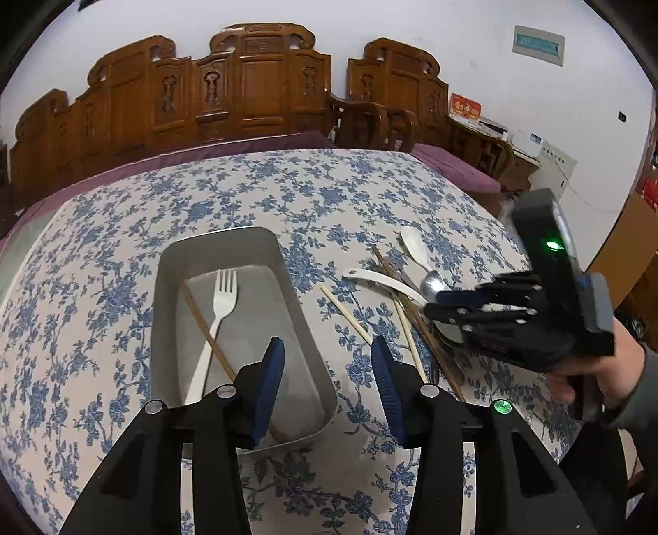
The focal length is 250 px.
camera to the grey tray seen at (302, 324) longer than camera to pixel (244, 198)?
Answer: Nope.
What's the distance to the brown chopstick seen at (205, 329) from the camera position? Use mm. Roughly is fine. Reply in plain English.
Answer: The camera is 212 mm from the brown chopstick seen at (205, 329).
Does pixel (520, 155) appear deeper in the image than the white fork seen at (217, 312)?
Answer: Yep.
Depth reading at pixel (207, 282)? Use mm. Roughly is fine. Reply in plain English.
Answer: Depth: 260 mm.
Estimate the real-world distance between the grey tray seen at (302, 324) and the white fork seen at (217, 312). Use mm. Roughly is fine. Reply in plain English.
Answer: Best guess: 88 mm.
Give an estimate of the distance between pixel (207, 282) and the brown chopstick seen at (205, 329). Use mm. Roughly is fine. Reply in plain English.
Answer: 68 mm
